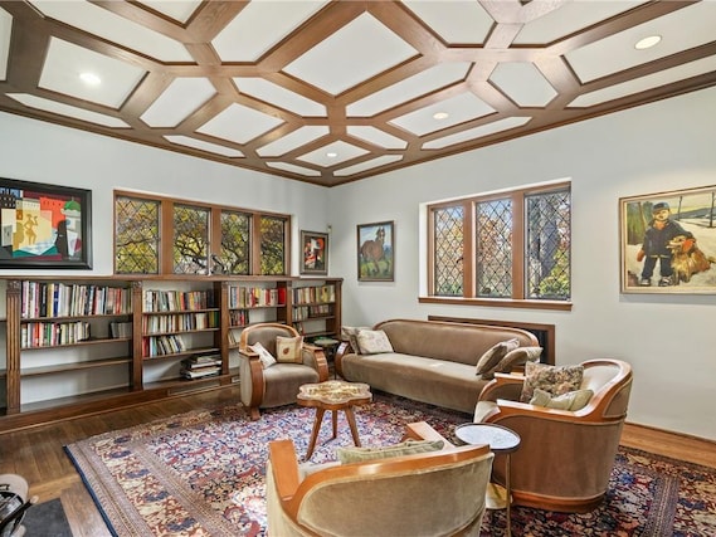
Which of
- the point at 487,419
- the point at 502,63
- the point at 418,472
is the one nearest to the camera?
the point at 418,472

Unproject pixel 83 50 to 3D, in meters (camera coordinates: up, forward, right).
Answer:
(1.52, 2.68, -1.92)

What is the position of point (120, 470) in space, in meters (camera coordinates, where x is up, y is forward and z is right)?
(-1.44, 2.71, -1.69)

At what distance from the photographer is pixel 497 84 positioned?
3.16 meters

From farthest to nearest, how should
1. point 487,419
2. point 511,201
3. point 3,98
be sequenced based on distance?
point 511,201, point 3,98, point 487,419

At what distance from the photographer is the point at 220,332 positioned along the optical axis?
16.0 ft

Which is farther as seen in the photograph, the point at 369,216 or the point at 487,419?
the point at 369,216

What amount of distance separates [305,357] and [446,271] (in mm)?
2207

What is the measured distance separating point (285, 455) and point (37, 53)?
3.19 m

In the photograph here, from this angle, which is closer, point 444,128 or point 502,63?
point 502,63

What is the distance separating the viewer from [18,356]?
3.50 m

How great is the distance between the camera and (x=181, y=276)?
15.5 ft

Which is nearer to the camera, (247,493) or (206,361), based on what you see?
(247,493)

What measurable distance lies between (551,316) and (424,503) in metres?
3.37

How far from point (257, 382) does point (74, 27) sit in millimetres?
3089

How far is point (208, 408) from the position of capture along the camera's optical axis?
4.09 metres

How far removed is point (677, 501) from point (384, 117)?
3.72 m

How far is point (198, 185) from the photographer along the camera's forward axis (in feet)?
16.5

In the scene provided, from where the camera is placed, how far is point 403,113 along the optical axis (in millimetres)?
3706

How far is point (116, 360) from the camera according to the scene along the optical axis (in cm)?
418

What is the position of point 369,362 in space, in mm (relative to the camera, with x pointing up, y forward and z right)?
(-1113, 4468, 136)

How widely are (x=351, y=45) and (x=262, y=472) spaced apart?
10.0ft

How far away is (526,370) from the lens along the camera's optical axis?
287cm
